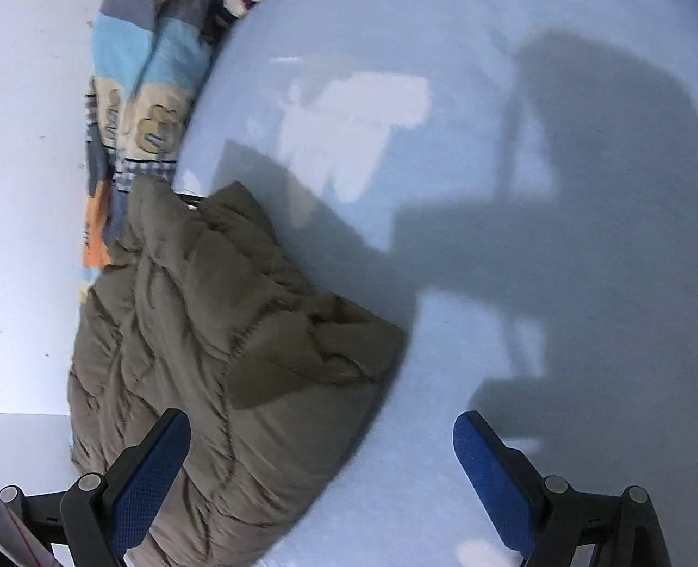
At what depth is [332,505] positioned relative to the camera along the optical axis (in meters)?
0.162

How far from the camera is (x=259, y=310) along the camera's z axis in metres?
0.146

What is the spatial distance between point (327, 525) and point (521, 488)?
149mm

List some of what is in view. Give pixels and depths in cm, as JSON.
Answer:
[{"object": "sheet", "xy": [545, 377], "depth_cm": 10.1}]

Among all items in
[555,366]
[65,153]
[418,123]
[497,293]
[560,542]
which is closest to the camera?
[560,542]

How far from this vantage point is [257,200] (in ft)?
0.854

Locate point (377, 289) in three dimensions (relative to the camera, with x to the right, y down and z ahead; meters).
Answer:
(0.014, 0.003, 0.163)

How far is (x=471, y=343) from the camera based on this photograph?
0.124m

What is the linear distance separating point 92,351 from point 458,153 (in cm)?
33.8

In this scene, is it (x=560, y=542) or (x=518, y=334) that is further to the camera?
(x=518, y=334)

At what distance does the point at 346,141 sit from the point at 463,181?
0.087 m

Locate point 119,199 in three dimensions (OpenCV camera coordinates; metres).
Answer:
(-0.390, -0.156, 0.465)

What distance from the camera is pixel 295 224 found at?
0.217 metres

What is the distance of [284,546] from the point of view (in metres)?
0.185

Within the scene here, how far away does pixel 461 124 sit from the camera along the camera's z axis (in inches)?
5.46

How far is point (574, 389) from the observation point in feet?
0.303

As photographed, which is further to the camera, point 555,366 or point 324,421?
point 324,421

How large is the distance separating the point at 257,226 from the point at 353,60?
0.139 meters
